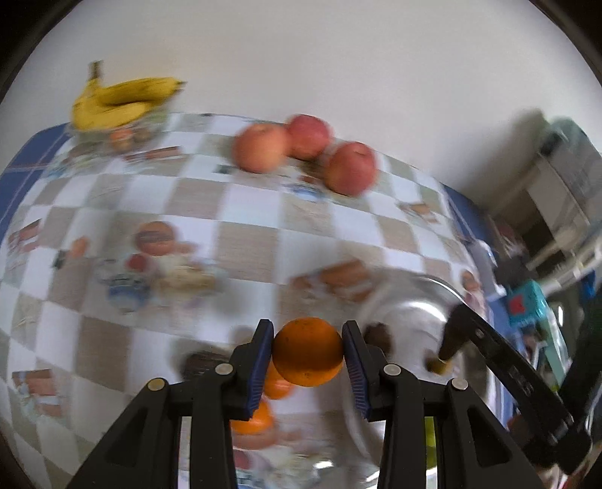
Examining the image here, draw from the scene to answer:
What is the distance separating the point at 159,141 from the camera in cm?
27.0

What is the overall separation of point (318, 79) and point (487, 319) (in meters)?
0.50

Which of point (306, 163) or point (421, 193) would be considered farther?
point (421, 193)

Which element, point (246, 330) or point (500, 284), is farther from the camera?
point (500, 284)

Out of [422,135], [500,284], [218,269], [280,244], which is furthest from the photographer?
[422,135]

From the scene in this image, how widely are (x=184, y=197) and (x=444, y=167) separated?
1.774ft

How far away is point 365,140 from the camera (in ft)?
1.31

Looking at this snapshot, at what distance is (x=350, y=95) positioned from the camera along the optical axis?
320mm

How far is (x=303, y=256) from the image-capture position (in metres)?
0.24

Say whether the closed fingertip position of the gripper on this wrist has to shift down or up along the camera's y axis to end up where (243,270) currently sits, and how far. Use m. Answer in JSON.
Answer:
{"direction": "up", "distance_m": 0.029}

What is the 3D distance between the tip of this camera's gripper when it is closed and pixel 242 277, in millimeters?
106

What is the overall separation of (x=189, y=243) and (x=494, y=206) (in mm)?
761

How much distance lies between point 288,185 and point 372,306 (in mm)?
188

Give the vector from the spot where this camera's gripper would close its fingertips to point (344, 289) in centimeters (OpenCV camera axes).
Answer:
(4.3, -0.8, 11.2)

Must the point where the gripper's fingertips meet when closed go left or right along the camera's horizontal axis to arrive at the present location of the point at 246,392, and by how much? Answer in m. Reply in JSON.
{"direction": "left", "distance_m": 0.020}

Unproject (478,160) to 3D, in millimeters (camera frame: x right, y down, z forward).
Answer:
(430, -258, 406)

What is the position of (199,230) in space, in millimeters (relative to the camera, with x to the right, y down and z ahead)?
(-109, -36, 222)

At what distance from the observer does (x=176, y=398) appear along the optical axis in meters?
0.06

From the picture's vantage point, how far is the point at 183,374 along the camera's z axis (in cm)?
15.8

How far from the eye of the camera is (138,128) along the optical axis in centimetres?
21.3

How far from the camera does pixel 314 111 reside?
35.1cm

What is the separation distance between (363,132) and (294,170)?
7.47 inches

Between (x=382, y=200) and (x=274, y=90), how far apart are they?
26.5cm

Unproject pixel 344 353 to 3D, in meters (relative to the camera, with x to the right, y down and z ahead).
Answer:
(0.020, 0.046, 0.112)

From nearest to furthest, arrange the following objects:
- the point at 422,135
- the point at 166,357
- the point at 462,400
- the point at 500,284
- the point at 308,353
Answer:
1. the point at 462,400
2. the point at 308,353
3. the point at 166,357
4. the point at 500,284
5. the point at 422,135

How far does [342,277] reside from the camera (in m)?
0.25

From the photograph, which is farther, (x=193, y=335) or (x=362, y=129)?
(x=362, y=129)
